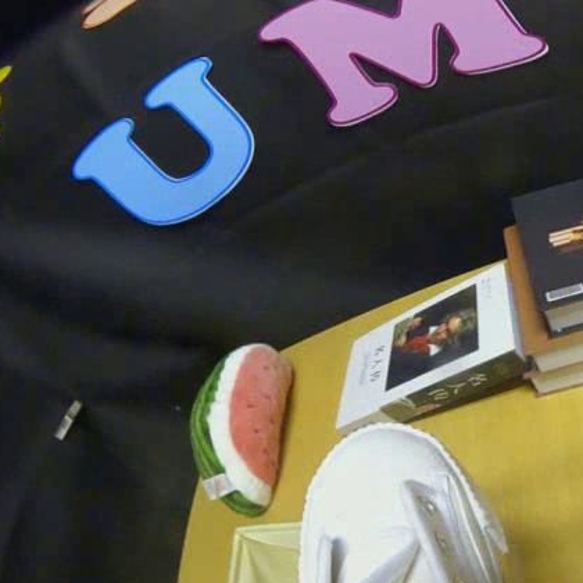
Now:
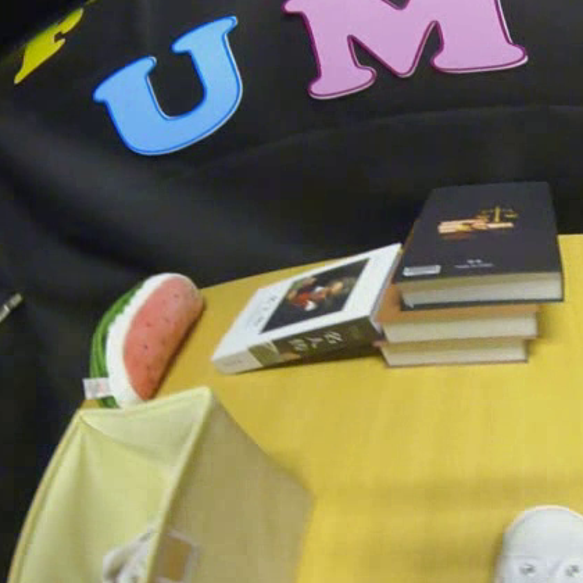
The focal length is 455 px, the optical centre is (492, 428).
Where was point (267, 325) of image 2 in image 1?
[389, 379]
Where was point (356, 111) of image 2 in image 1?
[387, 133]
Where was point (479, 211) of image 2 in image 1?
[581, 215]
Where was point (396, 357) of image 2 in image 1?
[547, 384]
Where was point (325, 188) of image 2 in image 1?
[379, 220]
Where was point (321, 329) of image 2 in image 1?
[462, 373]
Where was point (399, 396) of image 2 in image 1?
[564, 423]
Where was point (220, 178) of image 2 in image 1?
[259, 234]
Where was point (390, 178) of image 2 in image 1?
[445, 196]
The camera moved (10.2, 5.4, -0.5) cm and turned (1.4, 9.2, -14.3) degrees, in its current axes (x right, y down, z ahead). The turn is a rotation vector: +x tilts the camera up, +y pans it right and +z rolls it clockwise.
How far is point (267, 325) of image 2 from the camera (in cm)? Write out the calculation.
In image 1: (389, 379)
Lens distortion: too large to triangulate
Depth by eye ≈ 52.3 cm
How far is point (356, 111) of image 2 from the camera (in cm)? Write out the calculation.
In image 1: (387, 133)
Lens distortion: too large to triangulate
Depth by eye ≈ 53.2 cm
